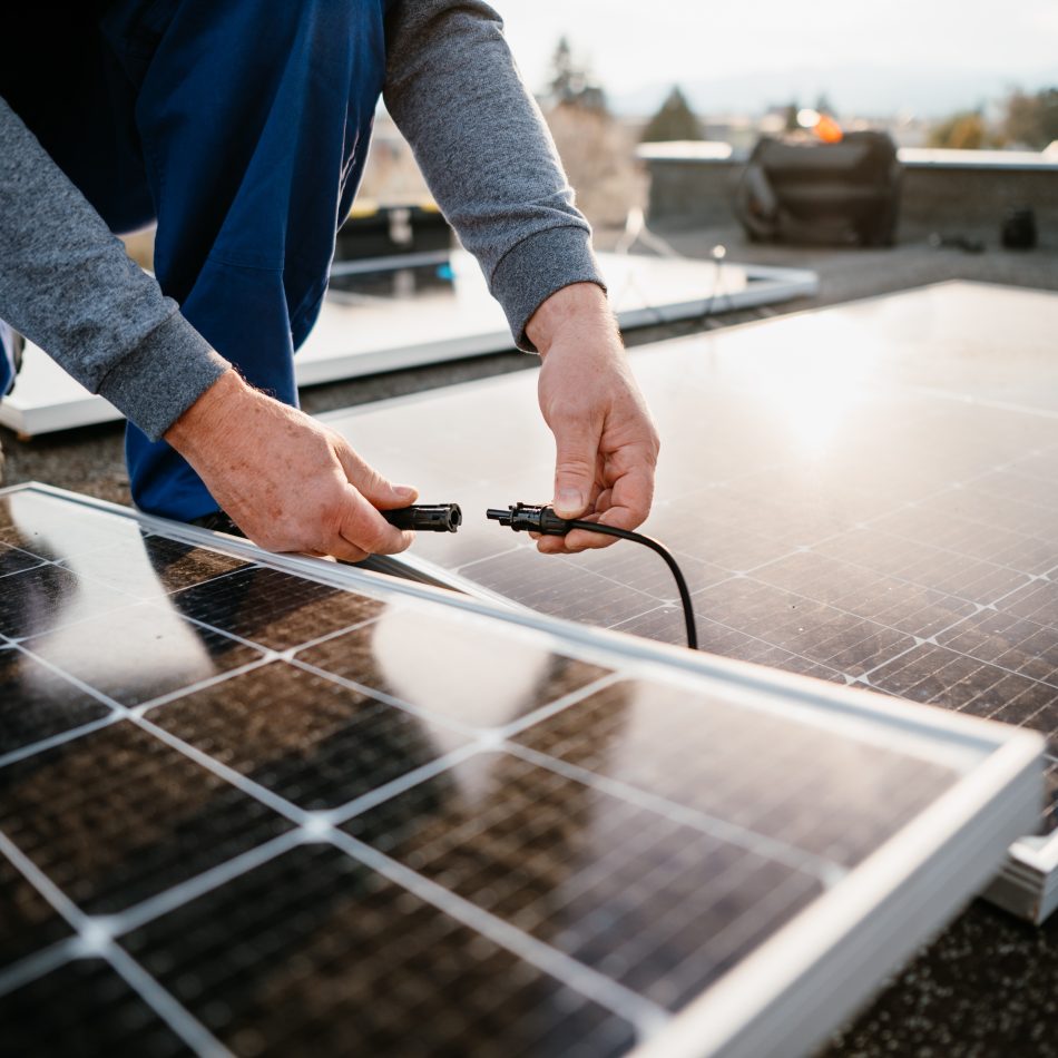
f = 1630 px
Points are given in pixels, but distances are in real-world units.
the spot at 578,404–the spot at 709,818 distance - 513 millimeters
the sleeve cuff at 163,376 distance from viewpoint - 1246 millimeters
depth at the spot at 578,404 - 1339 millimeters
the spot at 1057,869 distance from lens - 1086 millimeters
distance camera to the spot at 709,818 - 901 millimeters
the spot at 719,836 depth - 889 millimeters
